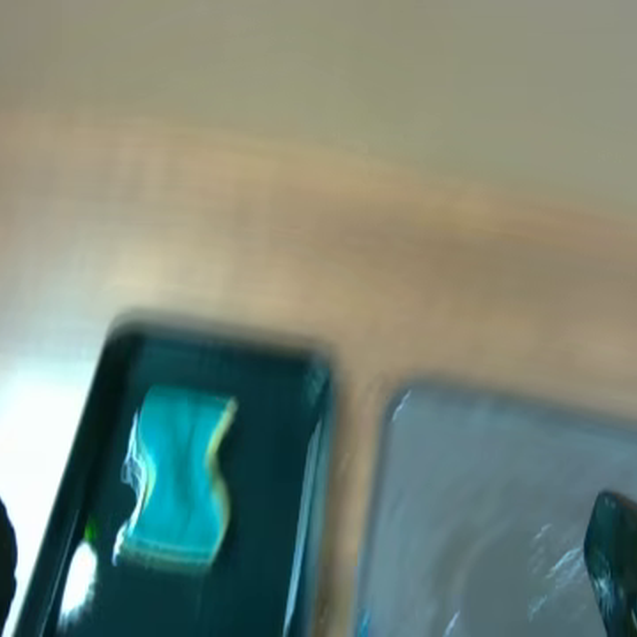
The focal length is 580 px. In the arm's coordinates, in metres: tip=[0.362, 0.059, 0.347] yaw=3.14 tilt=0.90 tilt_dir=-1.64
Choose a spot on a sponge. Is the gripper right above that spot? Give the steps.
Sponge: pixel (172, 531)
Spot straight below the gripper: (259, 574)
Offset right in the picture ≈ -0.063 m
Offset up in the picture ≈ 0.028 m
Picture right, in the arm's axes = (cos(yaw), sin(yaw)) = (cos(3.14), sin(3.14)) = (-1.000, 0.002)
Picture up, in the arm's axes = (-sin(yaw), cos(yaw)) = (-0.002, -1.000)
Move = offset right × picture right + offset up × picture up = -0.063 × (-1.000, 0.002) + 0.028 × (-0.002, -1.000) = (0.063, -0.028) m
Goal = tip + move = (0.362, 0.059) + (0.063, -0.028) = (0.425, 0.031) m
Distance to move = √(0.063² + (-0.028)²) = 0.069 m
Lined up (within 0.02 m)? 0.069 ≥ 0.02, so no
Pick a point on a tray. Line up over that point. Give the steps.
Tray: pixel (252, 598)
Spot straight below the gripper: (259, 574)
Offset right in the picture ≈ -0.005 m
Offset up in the picture ≈ -0.016 m
Picture right, in the arm's axes = (cos(yaw), sin(yaw)) = (cos(3.14), sin(3.14)) = (-1.000, 0.002)
Picture up, in the arm's axes = (-sin(yaw), cos(yaw)) = (-0.002, -1.000)
Move = offset right × picture right + offset up × picture up = -0.005 × (-1.000, 0.002) + (-0.016) × (-0.002, -1.000) = (0.005, 0.016) m
Goal = tip + move = (0.362, 0.059) + (0.005, 0.016) = (0.367, 0.075) m
Distance to move = √(0.005² + 0.016²) = 0.017 m
Lined up before the move (within 0.02 m)? 0.017 < 0.02, so yes
